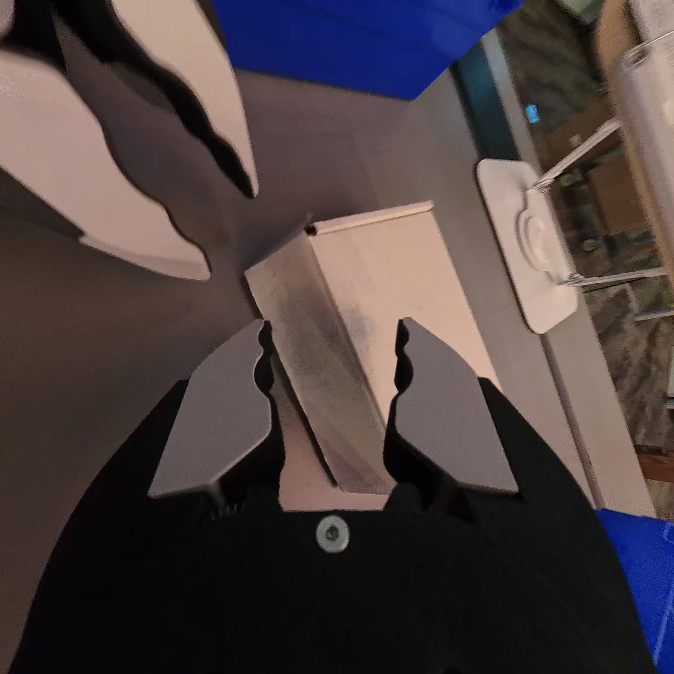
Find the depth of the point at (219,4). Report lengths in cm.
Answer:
15.3 centimetres.
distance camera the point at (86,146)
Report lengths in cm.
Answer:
7.9 centimetres.
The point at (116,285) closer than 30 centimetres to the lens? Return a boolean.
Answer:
True
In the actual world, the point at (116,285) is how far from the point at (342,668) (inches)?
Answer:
6.6 inches.
